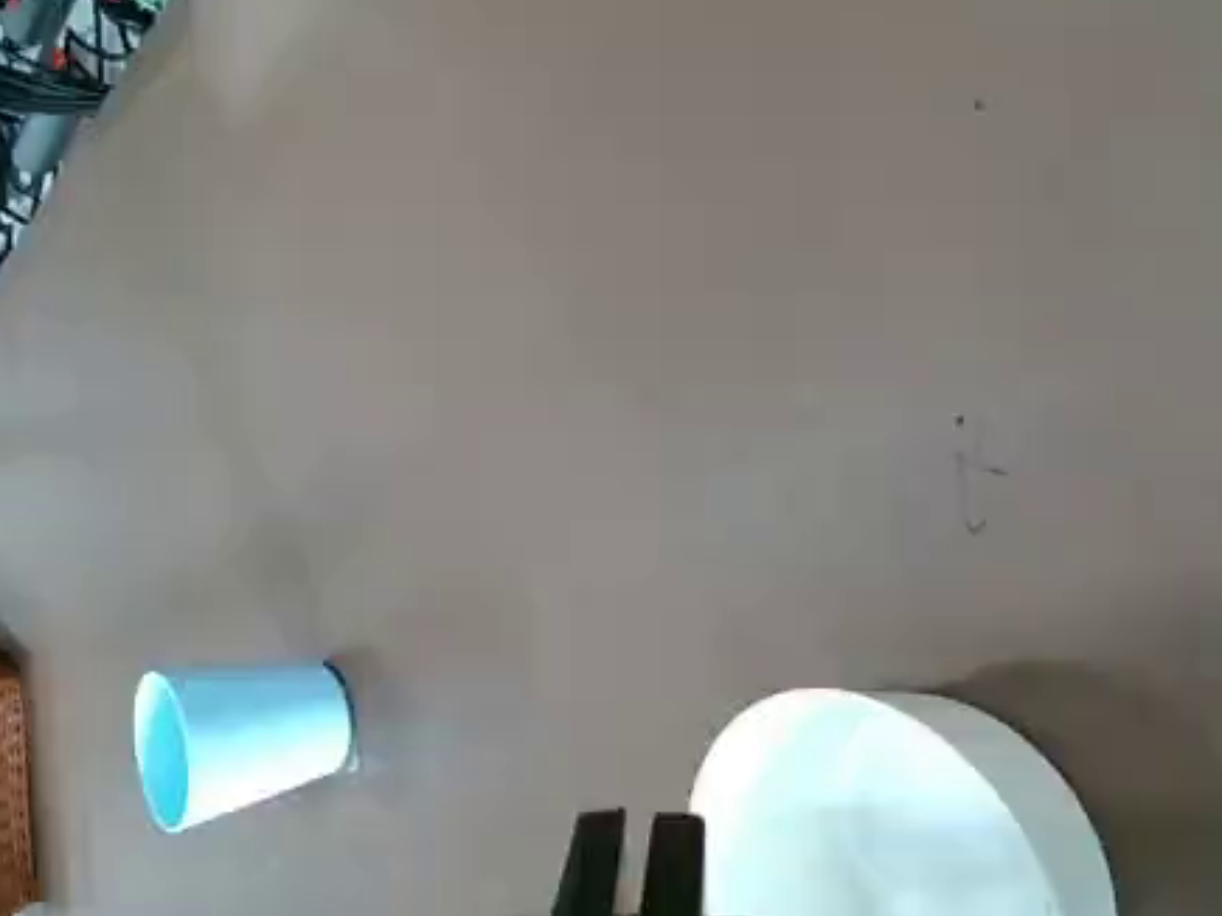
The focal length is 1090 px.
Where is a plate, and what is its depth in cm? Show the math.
Pixel: (917, 852)
Edge pixels: (688, 802), (1114, 894)
Apparent span = √((1114 − 688)² + (894 − 802)²) = 436 px
True span ≈ 11.3 cm
Distance from the camera = focal length × true span / apparent span = 1090 × 11.3 / 436 = 28.2 cm
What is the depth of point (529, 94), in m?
0.410
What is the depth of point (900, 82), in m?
0.296
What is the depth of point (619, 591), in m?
0.396
